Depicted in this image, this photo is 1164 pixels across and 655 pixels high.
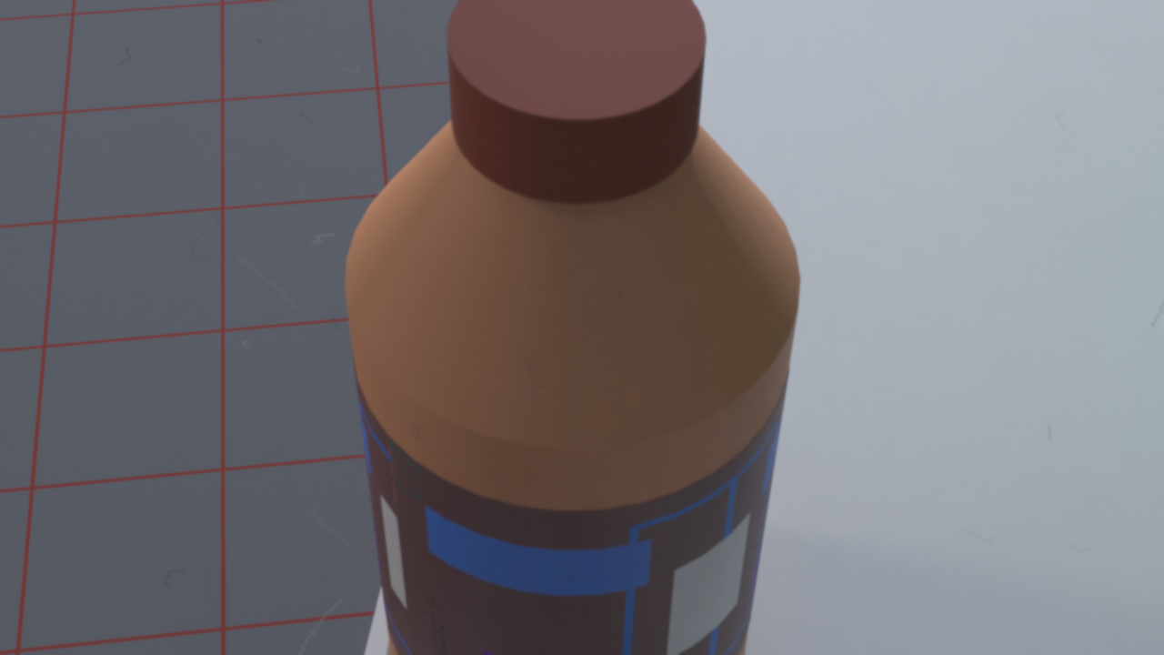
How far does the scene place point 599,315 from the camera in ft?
0.694

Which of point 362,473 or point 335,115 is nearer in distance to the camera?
point 362,473

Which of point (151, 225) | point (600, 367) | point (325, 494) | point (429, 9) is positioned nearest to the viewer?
point (600, 367)

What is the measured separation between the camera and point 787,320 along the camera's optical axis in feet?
0.749

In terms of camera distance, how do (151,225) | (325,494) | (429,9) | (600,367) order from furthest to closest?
(429,9), (151,225), (325,494), (600,367)

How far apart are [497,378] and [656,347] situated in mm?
19

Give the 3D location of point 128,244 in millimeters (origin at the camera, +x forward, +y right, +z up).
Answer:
(364, -93, 17)

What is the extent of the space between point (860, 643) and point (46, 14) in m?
0.240

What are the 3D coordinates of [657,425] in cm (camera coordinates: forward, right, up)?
(21.7, 0.9, -1.2)

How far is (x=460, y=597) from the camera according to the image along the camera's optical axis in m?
0.247

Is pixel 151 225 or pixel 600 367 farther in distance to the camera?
pixel 151 225

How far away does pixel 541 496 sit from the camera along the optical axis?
22.3 centimetres

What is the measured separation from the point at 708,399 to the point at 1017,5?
9.17 inches

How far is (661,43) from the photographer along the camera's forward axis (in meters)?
0.205

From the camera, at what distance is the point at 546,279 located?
0.211 meters

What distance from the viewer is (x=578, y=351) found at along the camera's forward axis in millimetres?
213

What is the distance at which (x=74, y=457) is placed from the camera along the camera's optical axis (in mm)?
328

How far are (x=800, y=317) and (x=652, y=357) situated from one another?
142 millimetres

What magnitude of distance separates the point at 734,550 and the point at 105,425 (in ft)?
0.454

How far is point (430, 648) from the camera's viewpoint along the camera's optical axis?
265 millimetres

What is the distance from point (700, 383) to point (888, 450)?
121 millimetres

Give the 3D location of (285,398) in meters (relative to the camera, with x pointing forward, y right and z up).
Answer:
(0.338, -0.056, -0.014)
